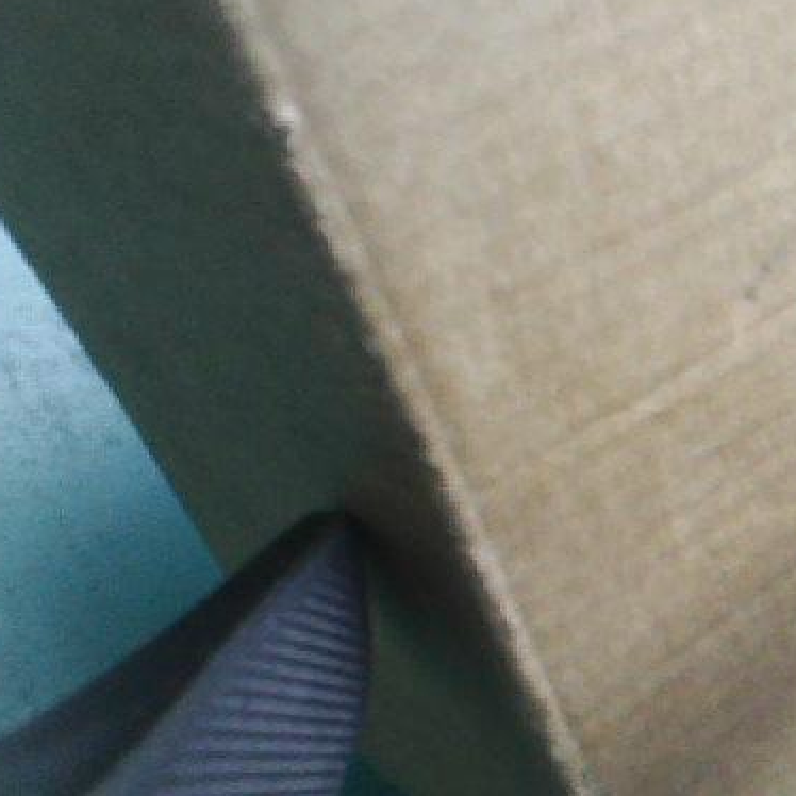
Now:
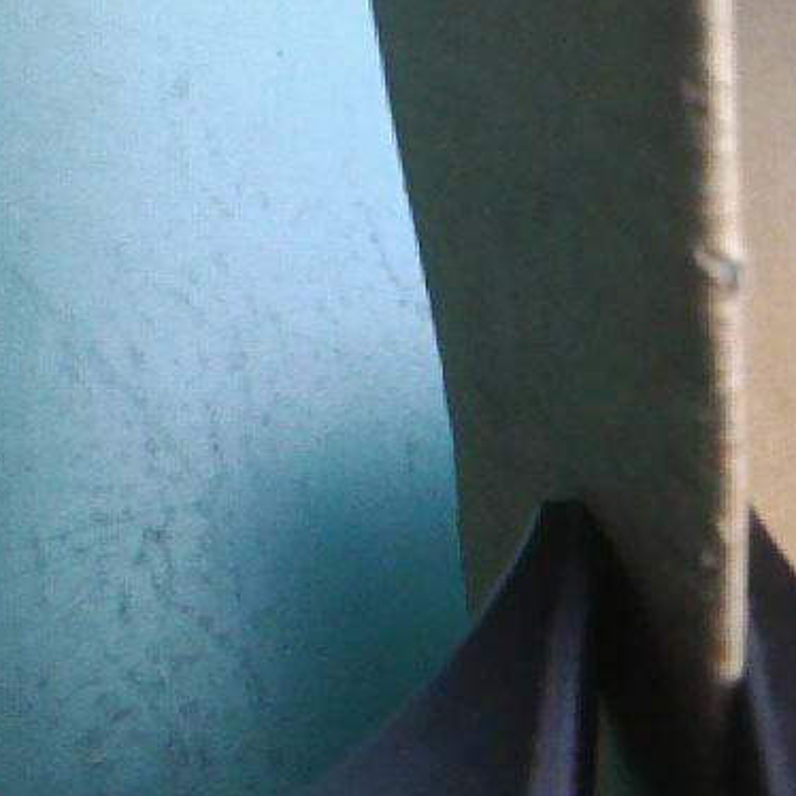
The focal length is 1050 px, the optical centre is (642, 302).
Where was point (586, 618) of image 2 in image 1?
on the gripper
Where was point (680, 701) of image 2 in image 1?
on the gripper
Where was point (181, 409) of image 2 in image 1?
out of view
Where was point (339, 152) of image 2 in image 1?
out of view
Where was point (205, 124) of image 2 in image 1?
out of view
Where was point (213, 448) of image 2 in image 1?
out of view
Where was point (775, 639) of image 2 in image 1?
on the gripper
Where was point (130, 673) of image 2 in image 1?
out of view
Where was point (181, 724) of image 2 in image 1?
out of view
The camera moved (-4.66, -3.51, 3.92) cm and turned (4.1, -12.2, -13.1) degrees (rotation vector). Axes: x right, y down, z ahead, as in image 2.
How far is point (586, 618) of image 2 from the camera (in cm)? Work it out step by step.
In image 1: it moves with the camera, so can't triangulate
Depth ≈ 9.1 cm
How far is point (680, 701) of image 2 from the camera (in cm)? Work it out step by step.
In image 1: it moves with the camera, so can't triangulate
Depth ≈ 9.5 cm
